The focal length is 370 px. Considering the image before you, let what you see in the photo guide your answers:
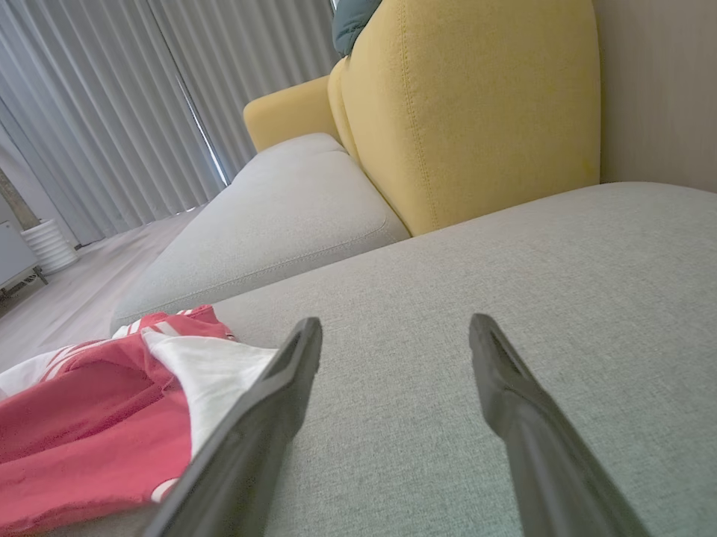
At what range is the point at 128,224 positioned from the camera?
3.786m

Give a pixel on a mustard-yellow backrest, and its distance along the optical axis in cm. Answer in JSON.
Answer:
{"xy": [471, 112], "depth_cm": 50.5}

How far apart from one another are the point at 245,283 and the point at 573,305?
517mm

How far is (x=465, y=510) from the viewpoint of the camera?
0.492 feet

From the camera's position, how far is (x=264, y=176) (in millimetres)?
1368

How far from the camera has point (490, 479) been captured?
157 mm

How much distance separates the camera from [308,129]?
2699mm

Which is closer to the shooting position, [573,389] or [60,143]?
[573,389]

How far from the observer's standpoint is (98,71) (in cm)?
327.9

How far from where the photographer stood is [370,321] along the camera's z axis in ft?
0.956

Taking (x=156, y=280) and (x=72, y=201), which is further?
(x=72, y=201)

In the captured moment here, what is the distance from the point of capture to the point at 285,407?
8.1cm

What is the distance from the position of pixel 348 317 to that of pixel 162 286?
491mm

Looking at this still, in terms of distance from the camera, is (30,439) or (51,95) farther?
(51,95)

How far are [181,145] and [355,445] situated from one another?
12.830 ft

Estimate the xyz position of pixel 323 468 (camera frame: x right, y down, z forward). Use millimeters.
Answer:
(-19, 106, 190)

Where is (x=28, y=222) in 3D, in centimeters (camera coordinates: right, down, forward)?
(-255.1, -35.2, 301.2)

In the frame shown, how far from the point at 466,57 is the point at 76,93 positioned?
3971 millimetres
